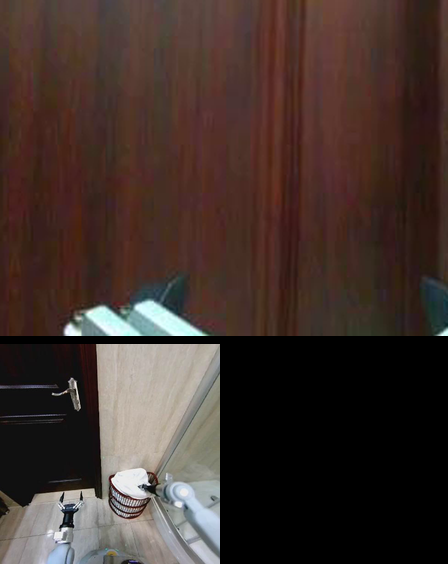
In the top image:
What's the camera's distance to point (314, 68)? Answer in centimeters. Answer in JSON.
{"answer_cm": 51.8}
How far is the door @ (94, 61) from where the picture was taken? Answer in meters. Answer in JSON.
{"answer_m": 0.541}
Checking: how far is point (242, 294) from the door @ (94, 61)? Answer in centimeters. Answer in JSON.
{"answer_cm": 24.5}
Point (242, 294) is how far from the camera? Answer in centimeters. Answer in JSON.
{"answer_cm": 52.6}
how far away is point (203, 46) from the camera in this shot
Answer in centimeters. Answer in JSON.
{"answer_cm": 53.1}
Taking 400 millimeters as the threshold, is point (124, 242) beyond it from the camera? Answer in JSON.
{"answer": true}
